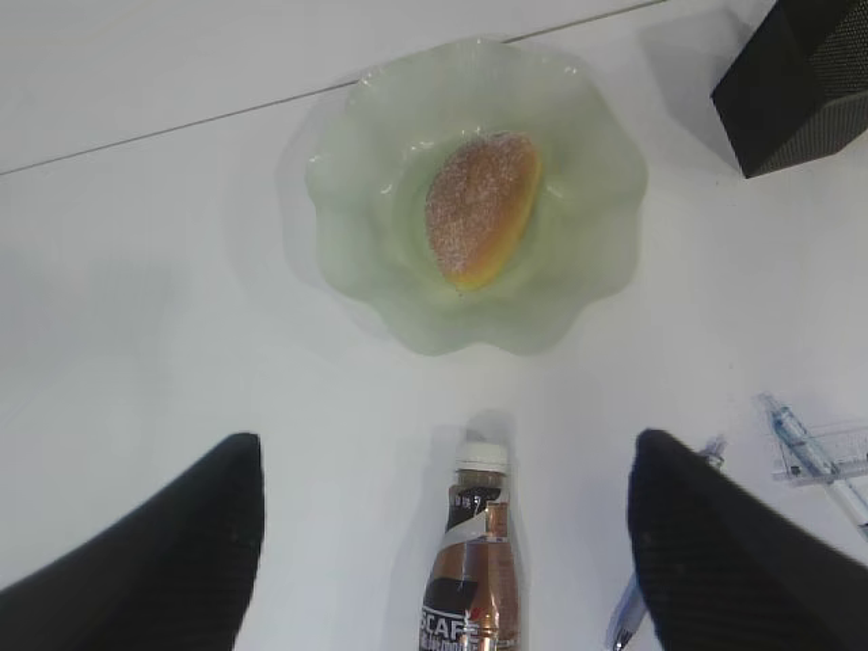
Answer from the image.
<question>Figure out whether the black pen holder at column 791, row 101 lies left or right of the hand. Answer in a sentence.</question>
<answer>The answer is right.</answer>
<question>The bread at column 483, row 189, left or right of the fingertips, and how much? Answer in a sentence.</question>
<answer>It's 1.0 inches right.</answer>
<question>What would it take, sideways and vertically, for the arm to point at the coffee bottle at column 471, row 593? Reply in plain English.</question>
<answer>0.7 inches right and 8.4 inches down in the end effector's frame.</answer>
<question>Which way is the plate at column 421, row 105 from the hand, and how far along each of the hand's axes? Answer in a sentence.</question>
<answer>I'd say 0.6 inches left, 1.4 inches up and 15.0 inches forward.</answer>
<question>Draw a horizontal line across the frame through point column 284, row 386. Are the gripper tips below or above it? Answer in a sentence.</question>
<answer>The gripper tips appear below point column 284, row 386 in the frame.</answer>
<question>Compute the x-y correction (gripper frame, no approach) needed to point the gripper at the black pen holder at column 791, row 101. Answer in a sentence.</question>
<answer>The in-plane displacement from the gripper axis to the black pen holder at column 791, row 101 amounts to 8.3 inches right and 1.6 inches up.</answer>
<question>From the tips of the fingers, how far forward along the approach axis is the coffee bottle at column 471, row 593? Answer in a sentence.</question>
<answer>The coffee bottle at column 471, row 593 is 7.5 inches ahead.</answer>
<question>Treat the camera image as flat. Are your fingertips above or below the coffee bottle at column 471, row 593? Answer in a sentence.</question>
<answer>The fingertips appear above the coffee bottle at column 471, row 593 in the camera image.</answer>
